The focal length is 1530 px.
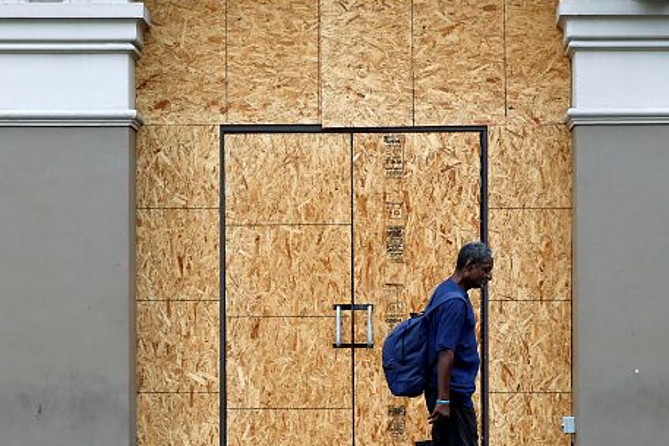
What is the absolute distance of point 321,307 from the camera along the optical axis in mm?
11464

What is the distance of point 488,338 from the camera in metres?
11.4

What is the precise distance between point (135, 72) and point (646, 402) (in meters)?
4.46

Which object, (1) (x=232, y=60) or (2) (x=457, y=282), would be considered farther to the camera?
(1) (x=232, y=60)

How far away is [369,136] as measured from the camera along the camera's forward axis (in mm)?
11440

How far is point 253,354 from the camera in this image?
11.5 m

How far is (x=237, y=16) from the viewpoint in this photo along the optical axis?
37.9ft

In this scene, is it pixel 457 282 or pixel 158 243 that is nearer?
pixel 457 282

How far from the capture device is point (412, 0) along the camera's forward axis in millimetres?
11508

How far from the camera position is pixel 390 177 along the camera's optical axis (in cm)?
1141

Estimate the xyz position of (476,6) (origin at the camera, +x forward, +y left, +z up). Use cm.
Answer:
(1149, -107, 163)

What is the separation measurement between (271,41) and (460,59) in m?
1.43

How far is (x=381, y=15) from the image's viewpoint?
11.5 m

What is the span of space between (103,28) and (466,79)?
270 centimetres

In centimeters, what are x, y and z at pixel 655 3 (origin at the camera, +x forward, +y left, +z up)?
(1086, -228, 156)

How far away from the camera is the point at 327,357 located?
11462 millimetres

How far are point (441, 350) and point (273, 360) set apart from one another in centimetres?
307

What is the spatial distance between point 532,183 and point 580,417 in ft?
5.79

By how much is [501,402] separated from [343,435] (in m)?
1.20

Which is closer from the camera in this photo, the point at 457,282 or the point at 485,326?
the point at 457,282

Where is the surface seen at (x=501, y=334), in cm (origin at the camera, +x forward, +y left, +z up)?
(1143, -124, -83)
